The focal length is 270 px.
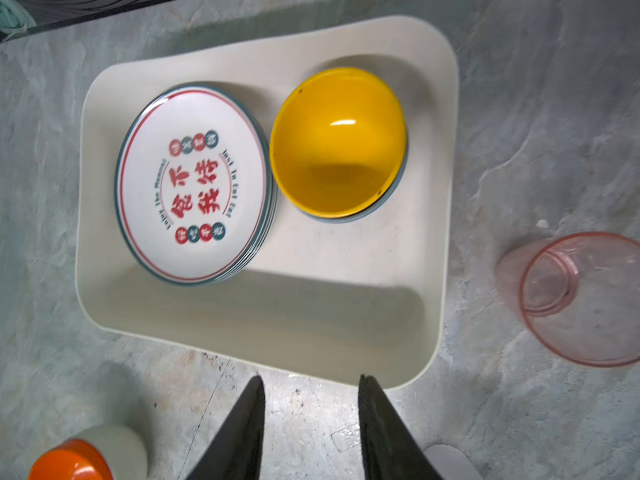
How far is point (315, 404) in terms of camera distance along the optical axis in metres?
0.290

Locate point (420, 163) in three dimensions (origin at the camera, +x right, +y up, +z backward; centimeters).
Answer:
(9.4, 6.7, -25.8)

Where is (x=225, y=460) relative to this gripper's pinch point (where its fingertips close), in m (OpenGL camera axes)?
(-0.016, 0.003, 0.035)

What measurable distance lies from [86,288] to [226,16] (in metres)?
0.335

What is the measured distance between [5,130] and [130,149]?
1.157 ft

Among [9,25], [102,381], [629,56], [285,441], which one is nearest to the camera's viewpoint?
[629,56]

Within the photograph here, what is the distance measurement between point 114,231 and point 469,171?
0.386 m

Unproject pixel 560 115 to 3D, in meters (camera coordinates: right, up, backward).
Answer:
(0.200, 0.098, -0.232)

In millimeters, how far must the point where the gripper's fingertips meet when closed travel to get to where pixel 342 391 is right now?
213

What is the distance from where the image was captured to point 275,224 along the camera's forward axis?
297 mm

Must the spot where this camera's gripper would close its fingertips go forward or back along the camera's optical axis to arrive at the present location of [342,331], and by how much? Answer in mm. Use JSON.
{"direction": "forward", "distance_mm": 181}

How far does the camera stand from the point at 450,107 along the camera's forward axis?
192 mm

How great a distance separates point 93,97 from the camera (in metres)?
0.272

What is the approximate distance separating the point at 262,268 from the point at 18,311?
0.460m

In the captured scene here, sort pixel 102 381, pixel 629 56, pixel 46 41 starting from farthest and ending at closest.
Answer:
pixel 46 41, pixel 102 381, pixel 629 56

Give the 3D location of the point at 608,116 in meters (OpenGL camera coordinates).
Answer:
(0.230, 0.093, -0.223)

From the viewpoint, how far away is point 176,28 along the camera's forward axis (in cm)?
33.7

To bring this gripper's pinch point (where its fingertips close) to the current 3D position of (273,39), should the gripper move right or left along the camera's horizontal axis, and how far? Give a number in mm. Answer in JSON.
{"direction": "left", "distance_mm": 33}

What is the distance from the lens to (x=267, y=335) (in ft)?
0.891

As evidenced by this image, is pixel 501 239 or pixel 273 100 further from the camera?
pixel 273 100

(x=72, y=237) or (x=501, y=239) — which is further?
(x=72, y=237)

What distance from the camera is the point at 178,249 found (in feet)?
0.989

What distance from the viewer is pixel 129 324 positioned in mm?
274

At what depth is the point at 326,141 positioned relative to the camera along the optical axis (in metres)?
0.253

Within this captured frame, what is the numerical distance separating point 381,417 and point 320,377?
0.475 feet

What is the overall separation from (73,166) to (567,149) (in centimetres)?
59.9
